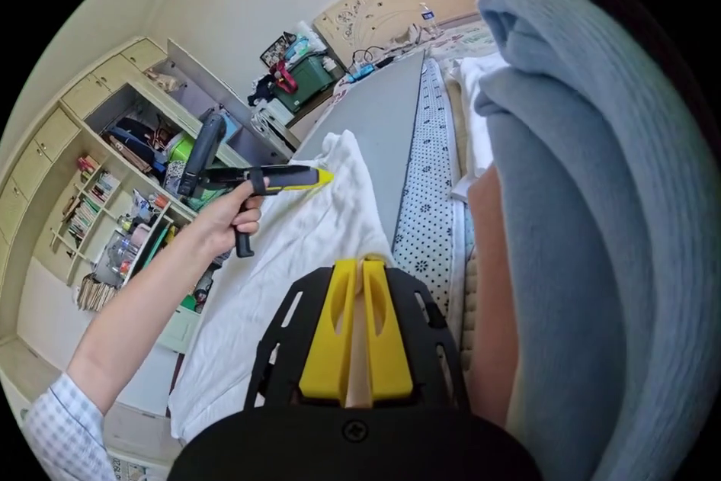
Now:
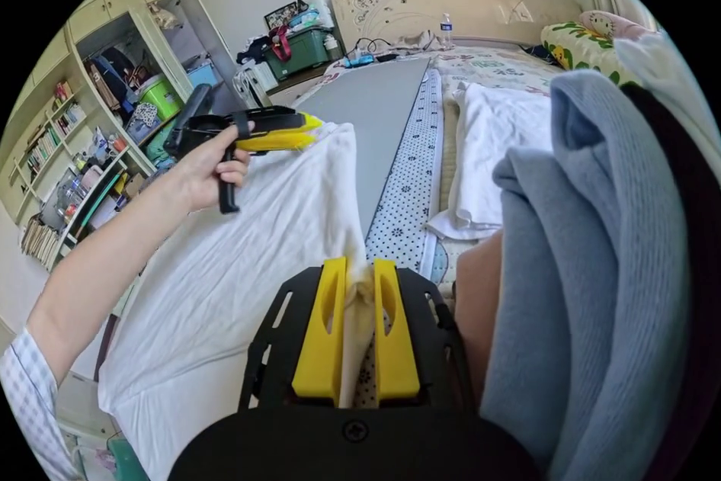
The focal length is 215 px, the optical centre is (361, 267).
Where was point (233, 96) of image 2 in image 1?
[256, 137]
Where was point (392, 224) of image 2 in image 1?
[420, 202]
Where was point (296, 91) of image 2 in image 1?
[313, 116]
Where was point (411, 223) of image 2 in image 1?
[437, 196]
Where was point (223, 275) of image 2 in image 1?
[276, 285]
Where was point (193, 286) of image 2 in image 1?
[250, 301]
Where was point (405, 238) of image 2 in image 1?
[433, 211]
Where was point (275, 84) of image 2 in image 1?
[291, 116]
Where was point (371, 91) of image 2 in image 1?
[378, 97]
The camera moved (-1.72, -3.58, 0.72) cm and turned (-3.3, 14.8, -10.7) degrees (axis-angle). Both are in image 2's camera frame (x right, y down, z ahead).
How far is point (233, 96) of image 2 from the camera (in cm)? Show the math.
Match in image 1: (256, 137)
Lens distortion: too large to triangulate
Depth by eye ~ 217.9 cm
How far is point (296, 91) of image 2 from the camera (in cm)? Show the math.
Match in image 1: (313, 116)
Lens distortion: too large to triangulate
Depth by eye ~ 150.0 cm
